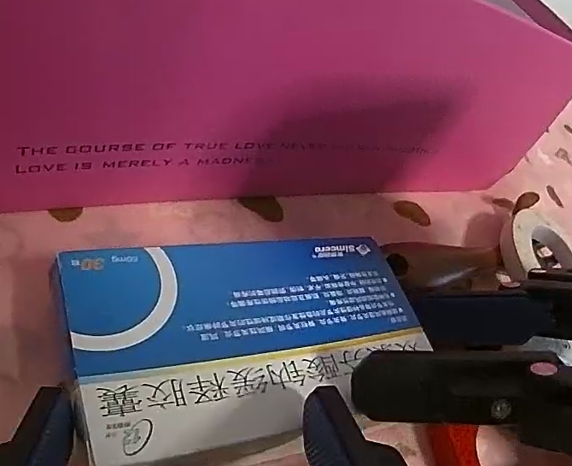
[request] Need depth of the pink box at column 230, row 63 from the camera. Use a full sentence.
[reply] By my estimate, the pink box at column 230, row 63 is 147 mm from the camera.
[request] how far the spot at pixel column 543, row 417 from the spot at pixel column 288, row 201
Use a full sentence.
[reply] In the real scene, the spot at pixel column 543, row 417 and the spot at pixel column 288, row 201 are separated by 143 mm, point to point.
[request] Is the distance from the camera to the spot at pixel column 451, row 168 smaller than the distance from the camera to the spot at pixel column 412, row 128?
[reply] no
[request] If I'm looking through this camera, how far away is the blue medicine carton at column 230, row 345? Use a full sentence.
[reply] The z-distance from the camera to the blue medicine carton at column 230, row 345 is 127 mm.
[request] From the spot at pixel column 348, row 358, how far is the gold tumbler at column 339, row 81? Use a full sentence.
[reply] This image doesn't seem to have a gold tumbler in it.
